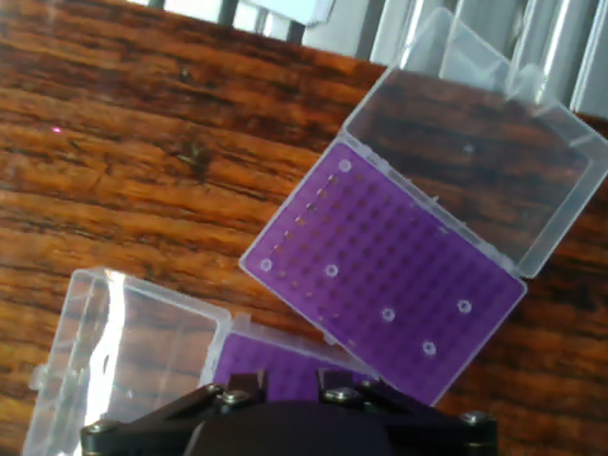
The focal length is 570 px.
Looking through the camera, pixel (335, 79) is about 32 cm away.
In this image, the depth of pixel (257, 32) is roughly 32 cm.
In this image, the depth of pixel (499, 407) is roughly 34 cm.
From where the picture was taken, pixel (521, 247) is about 33 cm away.
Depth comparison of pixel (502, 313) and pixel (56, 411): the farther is pixel (56, 411).
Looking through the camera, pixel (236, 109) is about 32 cm away.
